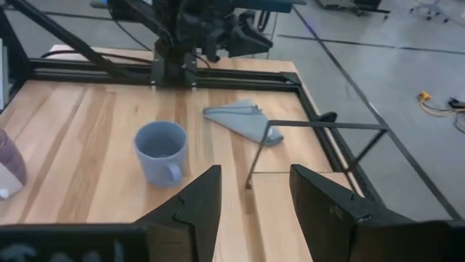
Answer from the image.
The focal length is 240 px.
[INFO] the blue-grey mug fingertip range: 0.374 meters
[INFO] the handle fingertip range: 0.305 meters
